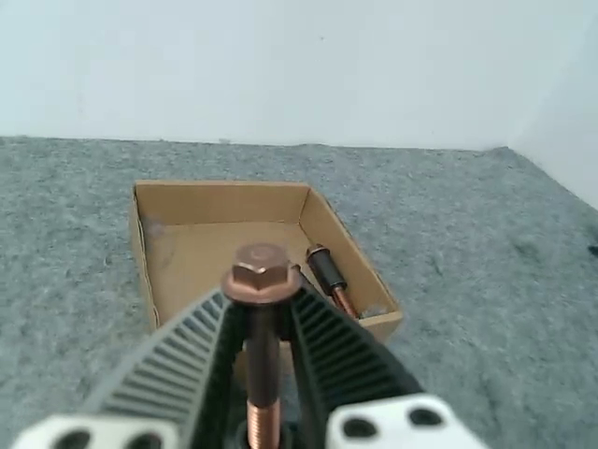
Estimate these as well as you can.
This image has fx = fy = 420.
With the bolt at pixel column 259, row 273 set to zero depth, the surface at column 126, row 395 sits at -0.027 m.
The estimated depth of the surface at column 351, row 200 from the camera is 0.456 m.
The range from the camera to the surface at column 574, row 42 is 0.650 m.
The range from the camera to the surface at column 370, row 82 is 0.527 m.
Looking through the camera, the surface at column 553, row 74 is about 0.678 m away.
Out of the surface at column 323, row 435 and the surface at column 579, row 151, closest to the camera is the surface at column 323, row 435.
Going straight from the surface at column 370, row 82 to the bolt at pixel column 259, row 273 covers 0.471 m.
